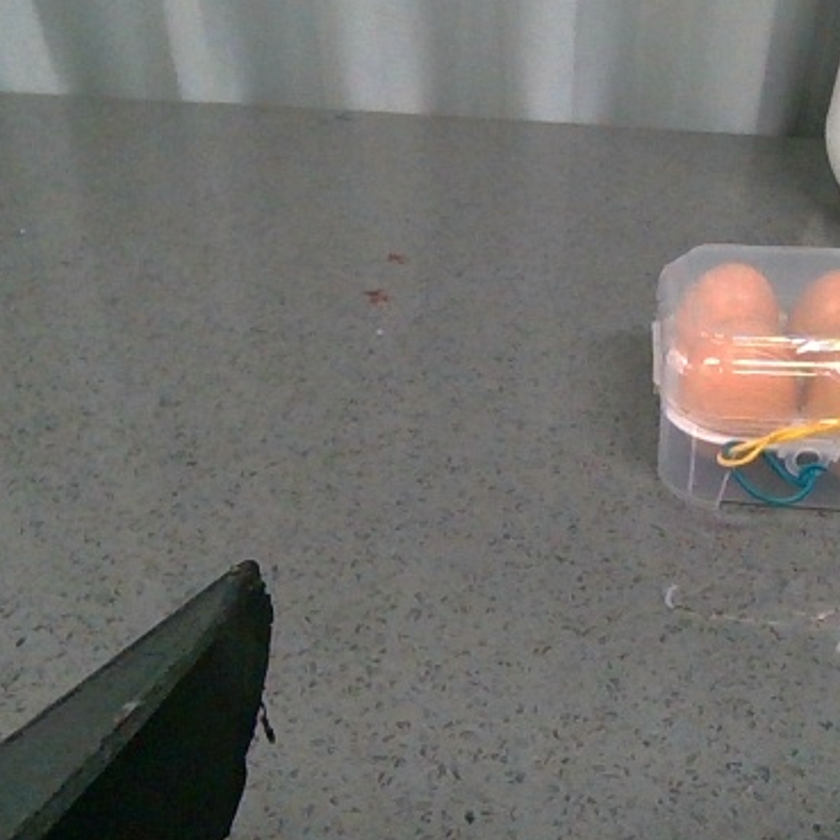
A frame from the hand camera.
How far does the box located at <800, 379> sit to either side of the jaws? Answer in a sentence.
Relative to the jaws, the side-to-side position of the box located at <800, 379> is 2.9 inches to the right.
Distance the end effector must still advance to come level with the box located at <800, 379>? Answer in a sentence.
Projected onto the approach axis, the distance from the fingertips to the box located at <800, 379> comes to 7.7 inches.
